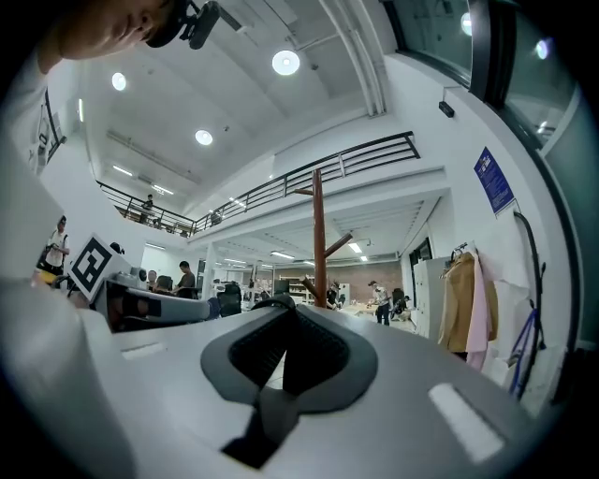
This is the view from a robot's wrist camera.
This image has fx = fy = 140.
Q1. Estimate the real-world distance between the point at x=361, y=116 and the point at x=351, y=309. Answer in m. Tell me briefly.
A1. As the crow flies, the point at x=361, y=116 to the point at x=351, y=309 is 5.36 m.

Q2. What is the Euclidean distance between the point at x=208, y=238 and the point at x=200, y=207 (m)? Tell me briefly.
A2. The distance of the point at x=208, y=238 from the point at x=200, y=207 is about 3.31 m.

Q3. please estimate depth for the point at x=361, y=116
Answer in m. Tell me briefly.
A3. The depth of the point at x=361, y=116 is 2.64 m.

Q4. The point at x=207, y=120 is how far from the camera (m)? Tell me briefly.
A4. Looking through the camera, the point at x=207, y=120 is about 3.29 m away.

